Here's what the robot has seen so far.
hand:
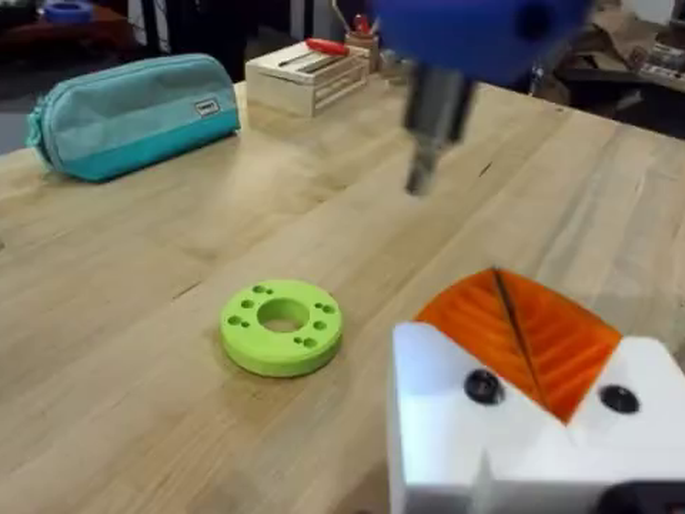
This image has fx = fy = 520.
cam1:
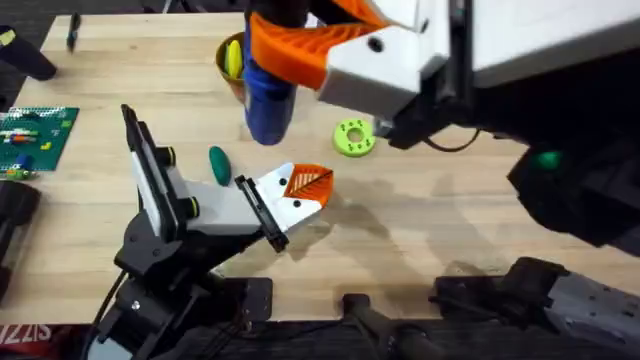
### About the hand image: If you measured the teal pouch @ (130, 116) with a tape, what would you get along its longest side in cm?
22.1cm

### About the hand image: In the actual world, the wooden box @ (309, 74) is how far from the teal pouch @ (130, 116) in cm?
24.3cm

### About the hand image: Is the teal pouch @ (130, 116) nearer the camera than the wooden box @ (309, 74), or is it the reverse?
The teal pouch

